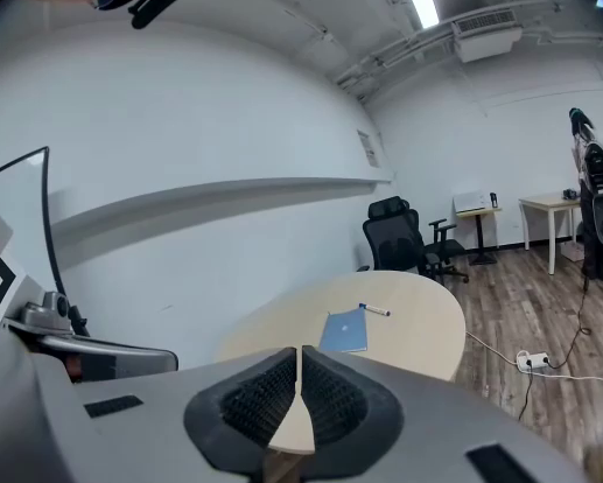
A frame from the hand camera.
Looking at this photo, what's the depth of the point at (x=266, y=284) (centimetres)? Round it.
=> Around 110 centimetres.
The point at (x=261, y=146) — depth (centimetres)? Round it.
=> That's 107 centimetres.
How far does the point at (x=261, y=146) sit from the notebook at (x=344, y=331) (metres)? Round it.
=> I get 1.14 metres.
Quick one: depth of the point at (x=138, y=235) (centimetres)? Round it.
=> Close to 65 centimetres.
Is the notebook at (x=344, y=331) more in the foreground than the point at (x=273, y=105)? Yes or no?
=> Yes.
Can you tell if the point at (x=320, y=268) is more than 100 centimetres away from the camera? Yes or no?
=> Yes.
